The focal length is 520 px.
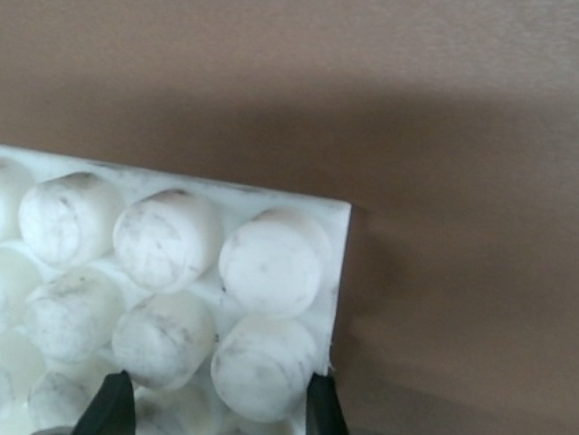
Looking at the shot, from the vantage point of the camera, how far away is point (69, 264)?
0.155 m

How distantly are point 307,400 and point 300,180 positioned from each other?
2.40 inches

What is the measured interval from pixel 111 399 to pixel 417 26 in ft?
0.401

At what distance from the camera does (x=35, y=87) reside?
160 mm

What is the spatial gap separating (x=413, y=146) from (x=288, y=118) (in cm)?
3.4

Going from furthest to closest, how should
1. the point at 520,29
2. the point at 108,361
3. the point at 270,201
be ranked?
the point at 108,361 → the point at 270,201 → the point at 520,29

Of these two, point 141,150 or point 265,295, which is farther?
point 141,150

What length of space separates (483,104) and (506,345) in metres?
0.063

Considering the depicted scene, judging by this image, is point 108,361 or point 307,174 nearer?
point 307,174

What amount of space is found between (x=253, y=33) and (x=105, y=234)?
73mm

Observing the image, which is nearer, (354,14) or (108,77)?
(354,14)

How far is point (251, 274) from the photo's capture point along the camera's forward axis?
13.5cm

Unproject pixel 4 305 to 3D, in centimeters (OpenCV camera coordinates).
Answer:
(-9.1, 2.8, 16.1)

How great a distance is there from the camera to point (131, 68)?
150 mm

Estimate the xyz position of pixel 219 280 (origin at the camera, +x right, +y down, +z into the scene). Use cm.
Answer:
(-2.1, 1.9, 15.5)

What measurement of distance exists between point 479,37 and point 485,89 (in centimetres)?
1.2

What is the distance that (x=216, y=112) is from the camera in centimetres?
14.7

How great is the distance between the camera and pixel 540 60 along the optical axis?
0.403ft

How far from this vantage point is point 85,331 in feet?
0.513

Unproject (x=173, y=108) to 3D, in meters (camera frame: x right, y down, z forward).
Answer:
(-0.034, -0.032, 0.150)

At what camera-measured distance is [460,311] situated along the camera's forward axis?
0.143 meters

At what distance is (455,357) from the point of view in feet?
0.479

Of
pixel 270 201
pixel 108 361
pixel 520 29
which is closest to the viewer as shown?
pixel 520 29
